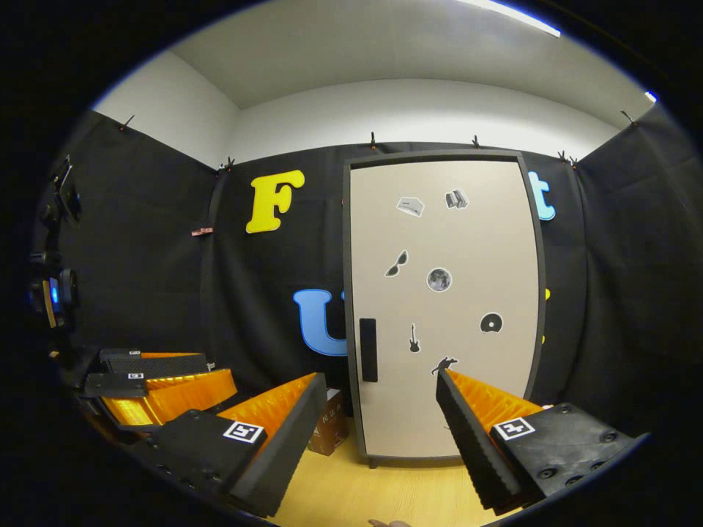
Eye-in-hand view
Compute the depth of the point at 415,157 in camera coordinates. 17.4 inches
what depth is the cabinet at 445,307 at 15.3 inches
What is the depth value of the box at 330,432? 22.9 inches
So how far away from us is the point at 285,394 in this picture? 4.4 inches
